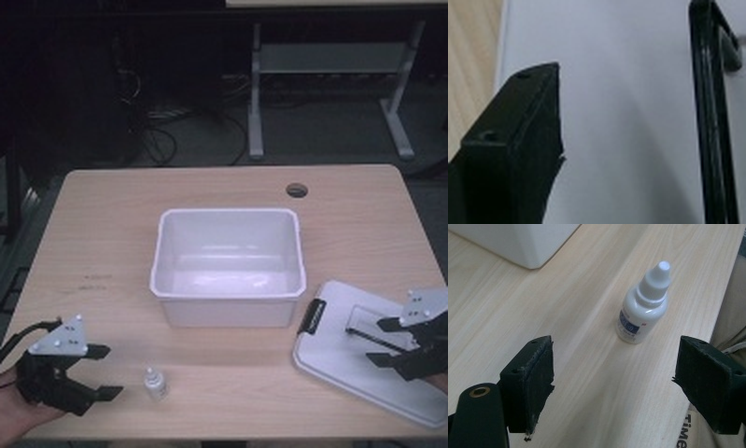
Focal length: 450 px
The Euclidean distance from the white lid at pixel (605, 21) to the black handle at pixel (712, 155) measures 0.075 m.
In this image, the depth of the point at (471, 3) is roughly 0.206 m.
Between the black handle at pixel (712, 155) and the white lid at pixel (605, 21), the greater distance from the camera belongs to the white lid.
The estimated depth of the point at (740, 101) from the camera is 0.171 m.
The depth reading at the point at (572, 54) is 0.173 m.
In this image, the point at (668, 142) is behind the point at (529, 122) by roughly 0.085 m.
